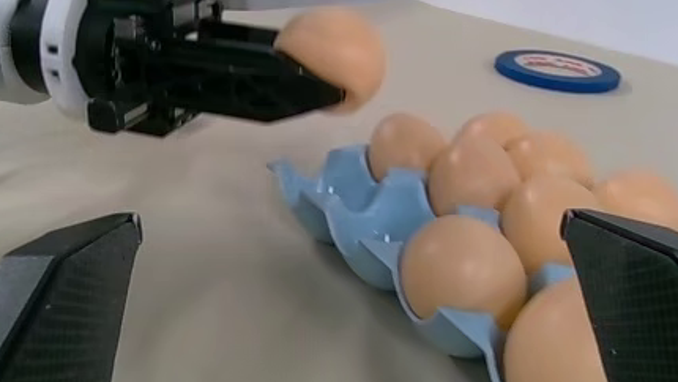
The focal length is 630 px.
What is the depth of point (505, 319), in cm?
20.6
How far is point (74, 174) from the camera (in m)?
0.344
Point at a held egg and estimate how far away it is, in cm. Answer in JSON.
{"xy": [333, 52], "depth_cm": 23.4}
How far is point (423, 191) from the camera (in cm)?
27.2
